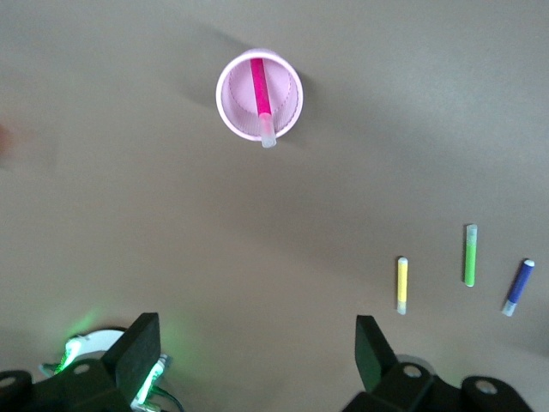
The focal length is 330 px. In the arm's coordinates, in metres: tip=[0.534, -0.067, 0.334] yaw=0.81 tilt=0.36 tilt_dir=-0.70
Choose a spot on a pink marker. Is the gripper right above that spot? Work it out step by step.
Pink marker: pixel (258, 70)
Where the gripper would land: (262, 148)
Gap right in the picture ≈ -0.001 m
Gap up in the picture ≈ 0.105 m
Picture right, in the arm's axes = (cos(yaw), sin(yaw)) = (cos(0.81), sin(0.81)) = (0.689, 0.724)
Picture up, in the arm's axes = (-sin(yaw), cos(yaw)) = (-0.724, 0.689)
Move = gap right × picture right + gap up × picture up = -0.001 × (0.689, 0.724) + 0.105 × (-0.724, 0.689) = (-0.077, 0.072) m
New position = tip + move = (0.534, -0.067) + (-0.077, 0.072) = (0.457, 0.005) m
Length of the move = √((-0.077)² + 0.072²) = 0.105 m
Lined up (within 0.02 m)? 0.105 ≥ 0.02, so no
